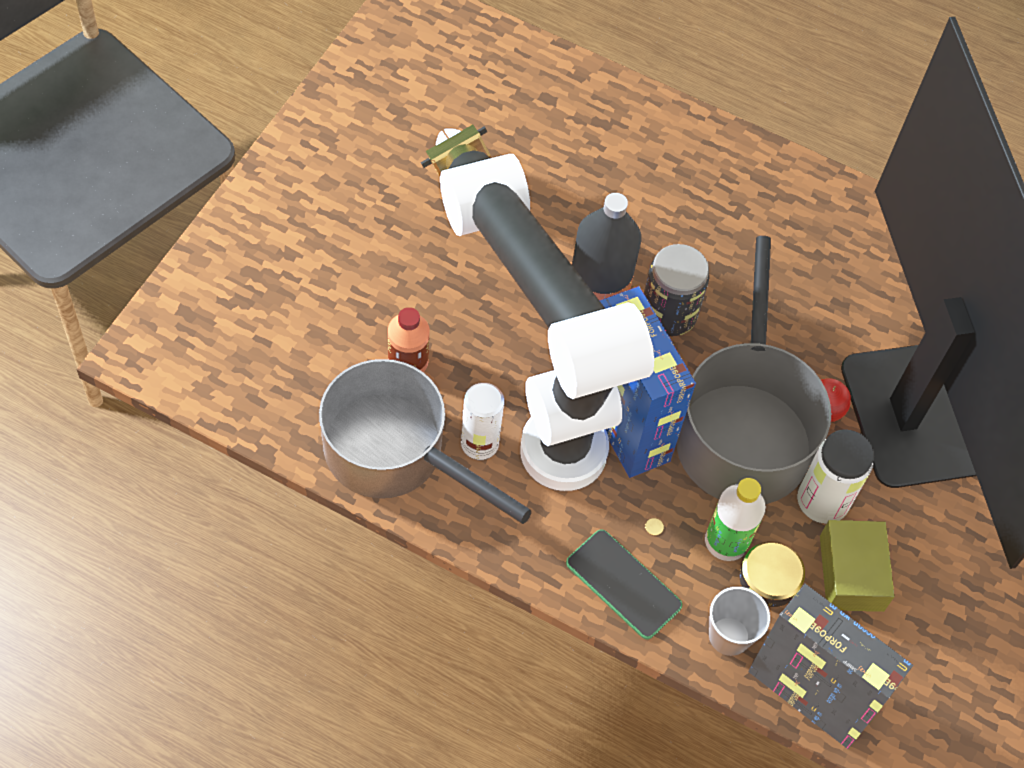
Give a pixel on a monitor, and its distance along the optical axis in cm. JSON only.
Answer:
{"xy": [958, 298], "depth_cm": 217.6}

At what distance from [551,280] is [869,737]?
2.392 feet

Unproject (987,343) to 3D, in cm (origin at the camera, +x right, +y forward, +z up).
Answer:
(60.9, 212.1, 5.2)

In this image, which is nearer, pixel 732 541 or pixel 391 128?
pixel 732 541

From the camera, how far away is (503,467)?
7.625 feet

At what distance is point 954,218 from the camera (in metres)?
2.169

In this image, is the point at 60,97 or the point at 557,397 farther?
the point at 60,97

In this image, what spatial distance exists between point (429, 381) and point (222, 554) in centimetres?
99.2

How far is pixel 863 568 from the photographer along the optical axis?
2.223 m

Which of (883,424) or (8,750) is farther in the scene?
(8,750)

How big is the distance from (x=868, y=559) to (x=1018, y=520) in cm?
21.7

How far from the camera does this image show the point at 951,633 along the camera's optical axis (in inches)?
88.36

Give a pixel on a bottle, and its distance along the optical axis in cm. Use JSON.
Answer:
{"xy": [735, 520], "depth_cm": 217.3}

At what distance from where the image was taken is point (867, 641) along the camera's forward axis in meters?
2.010

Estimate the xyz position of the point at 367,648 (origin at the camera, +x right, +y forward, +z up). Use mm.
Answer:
(-265, 3037, -485)

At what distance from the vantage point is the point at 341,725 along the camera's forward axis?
9.722ft

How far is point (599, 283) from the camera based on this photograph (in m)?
2.271

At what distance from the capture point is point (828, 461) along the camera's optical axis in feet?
7.181

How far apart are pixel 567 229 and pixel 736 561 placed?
58.8 centimetres
